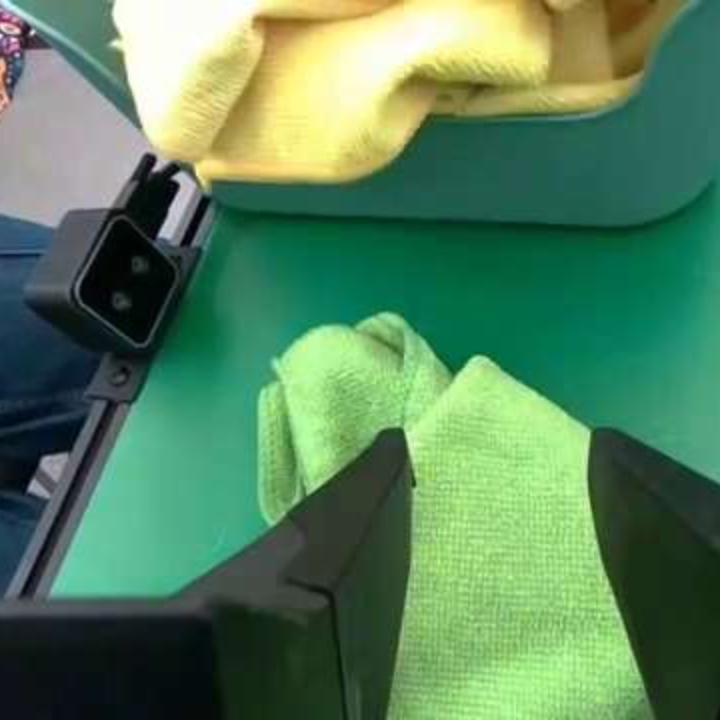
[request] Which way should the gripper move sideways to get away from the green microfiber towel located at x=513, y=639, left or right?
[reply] Left
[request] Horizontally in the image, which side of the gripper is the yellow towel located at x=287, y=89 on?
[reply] Left
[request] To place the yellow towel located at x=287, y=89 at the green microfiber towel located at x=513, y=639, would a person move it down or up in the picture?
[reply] Down
